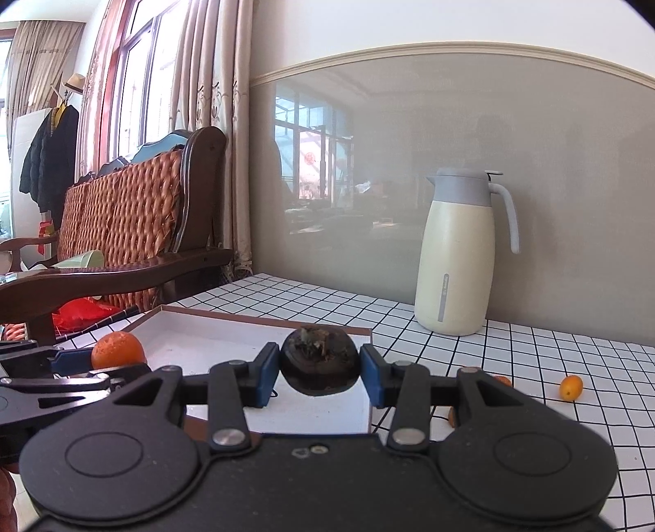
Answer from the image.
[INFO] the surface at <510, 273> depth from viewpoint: 51.1 centimetres.
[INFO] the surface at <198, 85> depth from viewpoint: 74.2 centimetres.
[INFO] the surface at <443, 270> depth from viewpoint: 45.1 centimetres.
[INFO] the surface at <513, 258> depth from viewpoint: 50.4 centimetres.
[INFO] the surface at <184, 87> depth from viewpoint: 76.2 centimetres.
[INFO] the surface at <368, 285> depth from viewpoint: 68.6 centimetres.
